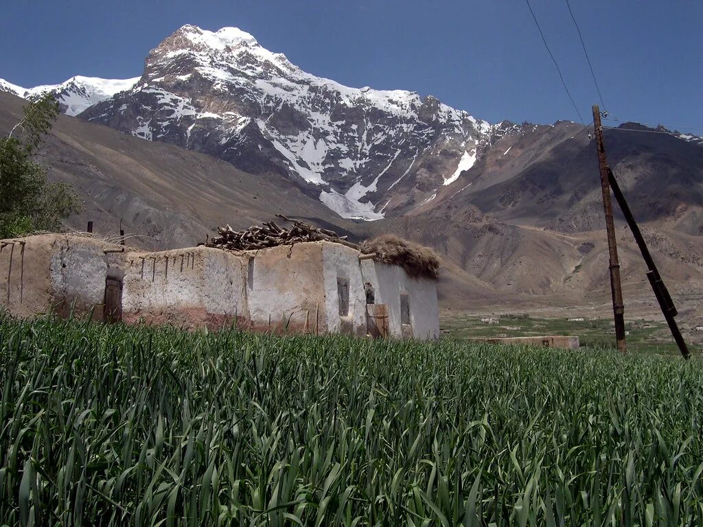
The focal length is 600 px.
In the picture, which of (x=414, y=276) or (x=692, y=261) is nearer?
(x=414, y=276)

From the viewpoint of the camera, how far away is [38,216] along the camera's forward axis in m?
22.0

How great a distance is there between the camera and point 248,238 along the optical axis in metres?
13.4

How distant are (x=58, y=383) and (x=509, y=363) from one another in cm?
548

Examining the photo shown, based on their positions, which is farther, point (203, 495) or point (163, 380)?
point (163, 380)

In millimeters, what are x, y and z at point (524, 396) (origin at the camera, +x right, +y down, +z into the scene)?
(1291, 989, 4465)

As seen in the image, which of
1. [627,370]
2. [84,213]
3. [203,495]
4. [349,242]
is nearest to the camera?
[203,495]

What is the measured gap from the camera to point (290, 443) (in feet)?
8.49

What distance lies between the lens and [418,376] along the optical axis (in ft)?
16.6

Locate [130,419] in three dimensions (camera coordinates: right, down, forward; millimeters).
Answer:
(-959, 677, 2598)

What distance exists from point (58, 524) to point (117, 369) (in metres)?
1.77

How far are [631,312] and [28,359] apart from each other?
5663cm

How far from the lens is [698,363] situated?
10477mm

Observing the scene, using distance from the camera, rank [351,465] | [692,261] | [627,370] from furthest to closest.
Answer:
[692,261], [627,370], [351,465]

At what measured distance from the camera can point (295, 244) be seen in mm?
12430

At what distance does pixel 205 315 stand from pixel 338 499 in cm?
906

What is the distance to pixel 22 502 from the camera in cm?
197

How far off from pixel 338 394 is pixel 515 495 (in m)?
1.61

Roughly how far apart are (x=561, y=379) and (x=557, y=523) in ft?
12.2

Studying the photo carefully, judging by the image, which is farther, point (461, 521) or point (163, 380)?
point (163, 380)

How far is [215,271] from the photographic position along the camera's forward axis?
11.3 meters

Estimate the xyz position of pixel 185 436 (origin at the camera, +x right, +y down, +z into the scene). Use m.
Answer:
(-0.71, 0.74, 2.55)

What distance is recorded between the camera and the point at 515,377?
5.85 metres
